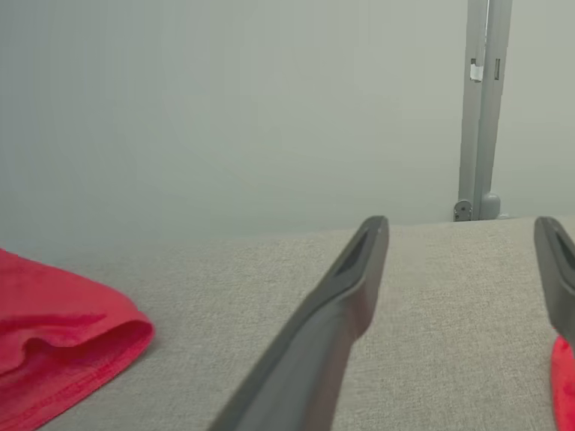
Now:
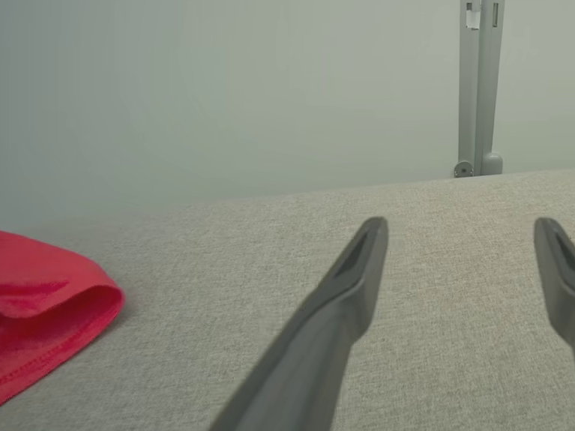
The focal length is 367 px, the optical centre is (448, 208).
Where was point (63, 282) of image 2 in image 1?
[101, 315]
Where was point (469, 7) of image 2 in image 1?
[473, 61]
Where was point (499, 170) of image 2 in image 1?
[496, 211]
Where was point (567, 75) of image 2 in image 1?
[563, 123]
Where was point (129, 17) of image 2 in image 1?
[160, 60]
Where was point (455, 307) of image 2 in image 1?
[447, 352]
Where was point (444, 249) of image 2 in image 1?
[440, 295]
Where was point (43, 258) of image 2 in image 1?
[82, 292]
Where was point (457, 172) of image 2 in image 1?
[457, 210]
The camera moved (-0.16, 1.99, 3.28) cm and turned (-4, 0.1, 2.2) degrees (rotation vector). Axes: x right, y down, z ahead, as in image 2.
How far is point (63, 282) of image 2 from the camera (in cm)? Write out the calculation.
Match in image 1: (101, 315)
Lens distortion: too large to triangulate
Depth by eye ≈ 20.0 cm
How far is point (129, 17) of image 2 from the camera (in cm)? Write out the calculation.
Match in image 1: (160, 60)
Lens distortion: too large to triangulate
Depth by eye ≈ 47.1 cm
